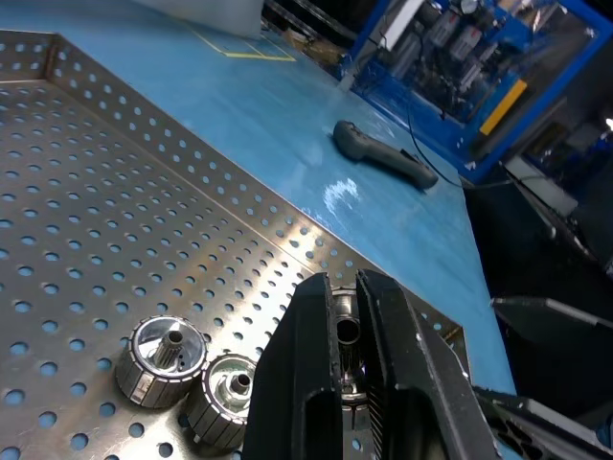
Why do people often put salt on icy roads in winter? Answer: Salt lowers the freezing point of water, which helps the ice melt.
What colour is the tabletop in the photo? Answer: Blue.
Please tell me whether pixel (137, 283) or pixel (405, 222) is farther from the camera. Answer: pixel (405, 222)
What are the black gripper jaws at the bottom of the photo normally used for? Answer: They are used to grasp and hold objects so they can be moved.
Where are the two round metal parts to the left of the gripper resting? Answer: In the perforated metal tray.
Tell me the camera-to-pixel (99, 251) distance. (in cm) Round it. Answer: 22 centimetres
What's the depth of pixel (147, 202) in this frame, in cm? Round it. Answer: 27 centimetres
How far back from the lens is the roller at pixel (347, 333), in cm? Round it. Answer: 9 centimetres
